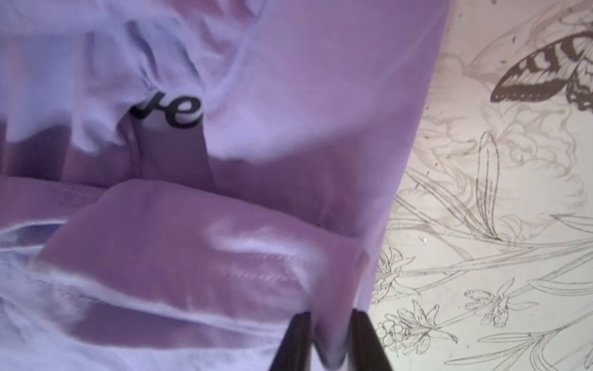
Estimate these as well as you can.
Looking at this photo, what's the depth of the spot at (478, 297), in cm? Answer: about 18.3 cm
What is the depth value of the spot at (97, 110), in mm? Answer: about 129 mm
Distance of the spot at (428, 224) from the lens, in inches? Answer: about 6.4 in
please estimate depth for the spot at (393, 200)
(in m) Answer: about 0.150 m
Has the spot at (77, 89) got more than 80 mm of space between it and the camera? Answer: yep
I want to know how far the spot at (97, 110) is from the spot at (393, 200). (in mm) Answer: about 135 mm
